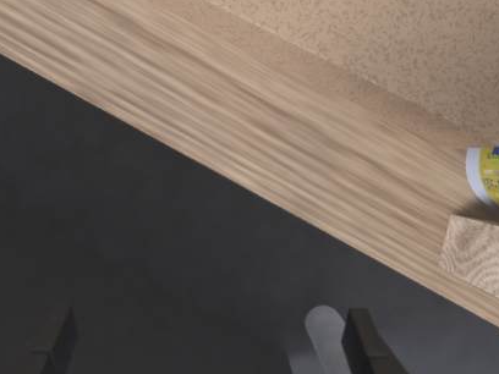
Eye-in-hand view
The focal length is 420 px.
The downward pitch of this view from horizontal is 86 degrees.
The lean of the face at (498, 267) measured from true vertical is 0 degrees.
